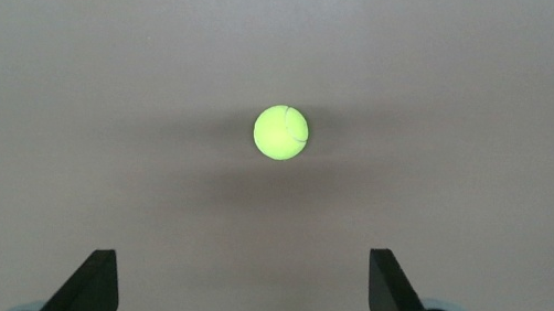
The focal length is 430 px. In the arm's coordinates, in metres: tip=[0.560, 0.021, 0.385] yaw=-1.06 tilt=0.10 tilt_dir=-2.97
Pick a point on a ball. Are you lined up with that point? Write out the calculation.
Ball: pixel (279, 134)
Spot straight below the gripper: (273, 90)
Offset right in the image ≈ 0.008 m
Offset up in the image ≈ -0.039 m
Image right, in the arm's axes = (cos(yaw), sin(yaw)) = (cos(-1.06), sin(-1.06)) = (0.489, -0.872)
Image up, in the arm's axes = (-sin(yaw), cos(yaw)) = (0.872, 0.489)
Move = offset right * image right + offset up * image up = 0.008 * (0.489, -0.872) + (-0.039) * (0.872, 0.489) = (-0.030, -0.026) m
Target = tip + move = (0.560, 0.021) + (-0.030, -0.026) = (0.530, -0.005) m
Distance to move = sqrt((-0.030)^2 + (-0.026)^2) = 0.040 m
Lined up (within 0.02 m)? 0.040 >= 0.02, so no
